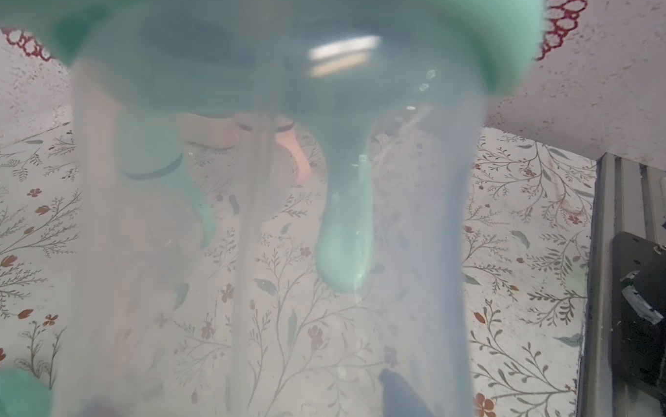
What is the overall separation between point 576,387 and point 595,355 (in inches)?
1.66

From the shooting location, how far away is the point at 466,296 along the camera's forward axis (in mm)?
370

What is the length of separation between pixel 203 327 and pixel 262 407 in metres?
0.082

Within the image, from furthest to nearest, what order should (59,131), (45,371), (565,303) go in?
1. (59,131)
2. (565,303)
3. (45,371)

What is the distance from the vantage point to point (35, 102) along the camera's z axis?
0.447 m

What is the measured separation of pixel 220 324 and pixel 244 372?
1.82 inches

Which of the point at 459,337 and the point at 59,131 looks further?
the point at 59,131

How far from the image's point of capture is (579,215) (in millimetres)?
493

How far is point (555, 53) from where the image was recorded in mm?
581

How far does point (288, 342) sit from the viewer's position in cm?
30.2

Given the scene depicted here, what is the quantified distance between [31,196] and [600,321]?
633 mm

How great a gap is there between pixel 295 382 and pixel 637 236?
17.57 inches

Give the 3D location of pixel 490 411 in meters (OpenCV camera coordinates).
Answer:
(0.117, 0.147, 0.292)

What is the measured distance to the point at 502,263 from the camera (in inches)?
16.05

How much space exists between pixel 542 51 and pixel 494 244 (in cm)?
34.3

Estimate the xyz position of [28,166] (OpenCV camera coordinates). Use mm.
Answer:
(-423, -54, 377)

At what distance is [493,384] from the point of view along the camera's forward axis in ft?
1.013

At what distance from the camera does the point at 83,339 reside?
257mm

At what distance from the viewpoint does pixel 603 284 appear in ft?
1.343

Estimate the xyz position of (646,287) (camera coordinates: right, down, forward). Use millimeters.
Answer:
(286, 68, 382)

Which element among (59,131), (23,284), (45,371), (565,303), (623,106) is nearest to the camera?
(45,371)

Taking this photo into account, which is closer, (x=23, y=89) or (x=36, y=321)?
(x=36, y=321)

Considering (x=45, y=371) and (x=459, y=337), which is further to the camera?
(x=459, y=337)
